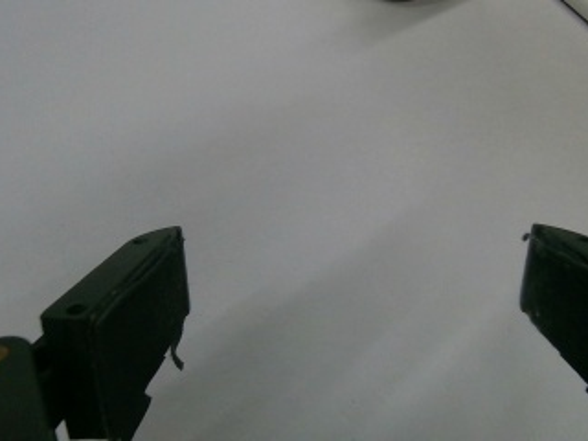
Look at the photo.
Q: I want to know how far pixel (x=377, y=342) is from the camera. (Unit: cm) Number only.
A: 13.0
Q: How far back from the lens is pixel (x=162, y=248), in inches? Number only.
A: 3.3
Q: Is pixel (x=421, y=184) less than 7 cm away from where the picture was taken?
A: Nope.
